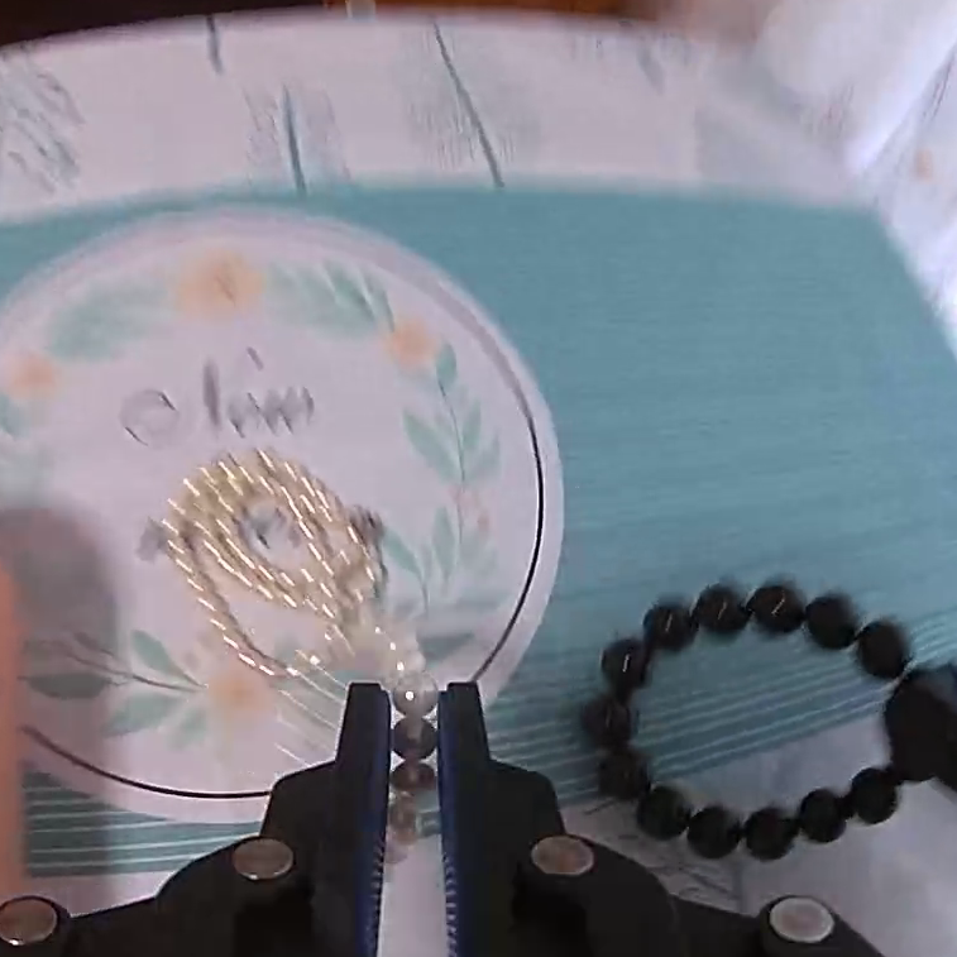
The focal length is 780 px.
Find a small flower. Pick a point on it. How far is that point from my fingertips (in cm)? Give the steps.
Where the fingertips would meet: at (415, 696), depth ≈ 13.1 cm
Small flower: at (221, 283), depth ≈ 25.6 cm
Ahead = object depth - fingertip depth = 25.6 - 13.1 = 12.5 cm
Right of the fingertips ≈ -6.7 cm
Down from the fingertips ≈ -10.7 cm
Distance = √(ahead² + right² + down²) = √(12.5² + (-6.7)² + (-10.7)²) = 17.8 cm
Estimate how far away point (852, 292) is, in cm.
30.9
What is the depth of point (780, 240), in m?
0.315
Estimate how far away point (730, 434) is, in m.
0.261
